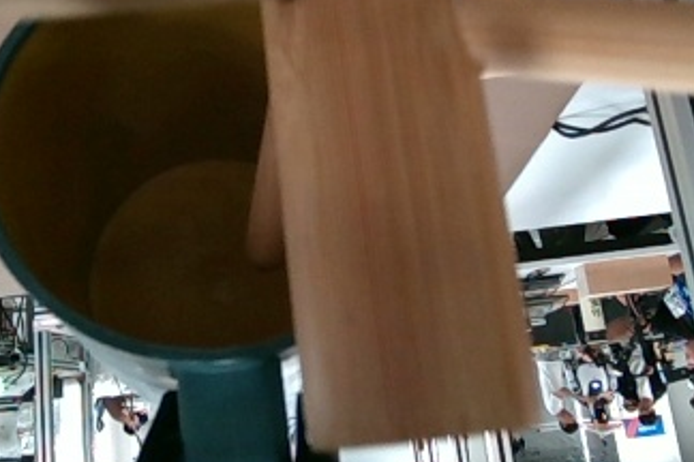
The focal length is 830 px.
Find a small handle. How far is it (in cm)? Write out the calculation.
Location: (232, 437)
Edges: (185, 454), (285, 444)
Size in the image = √((285 − 185)² + (454 − 444)²) = 100 px
True size ≈ 1.6 cm
Depth = focal length × true size ÷ size in the image = 830 × 1.6 ÷ 100 = 13.3 cm
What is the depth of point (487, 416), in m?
0.079
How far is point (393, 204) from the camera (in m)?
0.085
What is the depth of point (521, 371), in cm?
8.1
